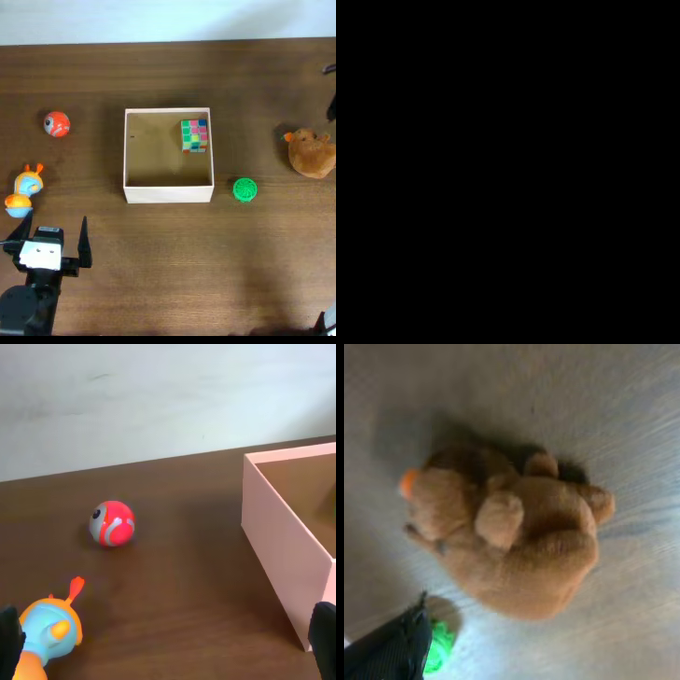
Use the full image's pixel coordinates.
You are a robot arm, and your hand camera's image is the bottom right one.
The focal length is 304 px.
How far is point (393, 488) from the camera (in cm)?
22.8
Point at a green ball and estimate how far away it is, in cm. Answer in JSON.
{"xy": [440, 644], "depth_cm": 26.7}
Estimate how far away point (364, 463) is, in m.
0.221
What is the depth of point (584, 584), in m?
0.257
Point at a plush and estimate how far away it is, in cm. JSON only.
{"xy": [510, 539], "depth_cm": 15.1}
